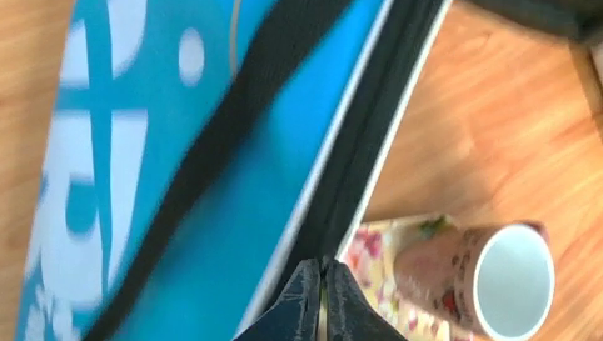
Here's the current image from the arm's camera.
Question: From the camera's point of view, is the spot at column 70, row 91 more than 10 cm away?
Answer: Yes

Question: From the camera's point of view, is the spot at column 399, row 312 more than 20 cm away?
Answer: Yes

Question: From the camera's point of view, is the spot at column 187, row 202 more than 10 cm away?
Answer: Yes

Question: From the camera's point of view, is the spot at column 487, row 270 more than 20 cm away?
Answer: Yes

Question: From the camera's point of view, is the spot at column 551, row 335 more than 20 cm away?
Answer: Yes

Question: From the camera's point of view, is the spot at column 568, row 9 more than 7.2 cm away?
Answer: Yes

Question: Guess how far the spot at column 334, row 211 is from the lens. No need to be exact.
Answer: 16 cm

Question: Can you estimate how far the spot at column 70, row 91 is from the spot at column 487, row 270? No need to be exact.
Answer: 27 cm

